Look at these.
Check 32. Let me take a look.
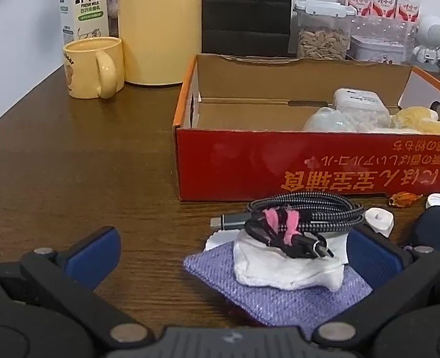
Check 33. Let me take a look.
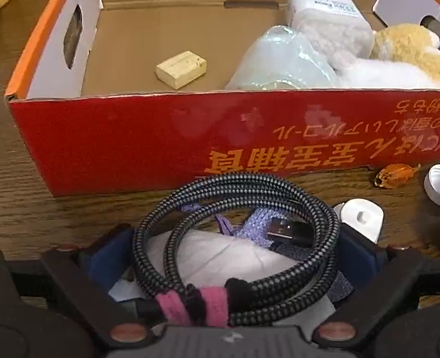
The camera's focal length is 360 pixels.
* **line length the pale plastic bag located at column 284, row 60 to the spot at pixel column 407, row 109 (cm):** 7.0
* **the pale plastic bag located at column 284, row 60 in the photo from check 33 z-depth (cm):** 18.2
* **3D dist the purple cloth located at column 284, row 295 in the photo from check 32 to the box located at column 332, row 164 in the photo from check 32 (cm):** 14.2
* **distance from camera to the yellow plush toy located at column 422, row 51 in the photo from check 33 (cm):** 21.0
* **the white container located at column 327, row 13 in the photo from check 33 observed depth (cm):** 24.6
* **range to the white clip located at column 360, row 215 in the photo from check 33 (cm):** 17.8
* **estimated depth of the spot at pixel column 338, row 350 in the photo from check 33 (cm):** 5.9
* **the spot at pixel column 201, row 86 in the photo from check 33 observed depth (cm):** 25.0
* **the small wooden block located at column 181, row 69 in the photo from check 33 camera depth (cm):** 24.1
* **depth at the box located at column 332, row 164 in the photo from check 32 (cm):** 28.2
